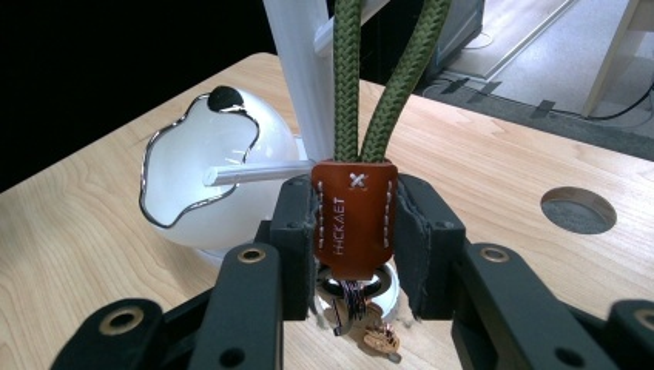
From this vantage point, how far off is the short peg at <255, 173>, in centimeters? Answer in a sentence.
From where the picture was taken, the short peg at <255, 173> is about 12.5 centimeters away.

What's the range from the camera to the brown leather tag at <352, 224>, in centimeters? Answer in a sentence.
From where the picture was taken, the brown leather tag at <352, 224> is about 9.0 centimeters away.

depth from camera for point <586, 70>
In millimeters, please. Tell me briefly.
Measured from the camera, point <586, 70> is 1475 millimeters away.

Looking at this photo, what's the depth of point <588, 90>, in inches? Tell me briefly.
Point <588, 90> appears at a camera distance of 54.0 inches.

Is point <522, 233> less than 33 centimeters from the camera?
Yes.

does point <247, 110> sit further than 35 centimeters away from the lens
No.

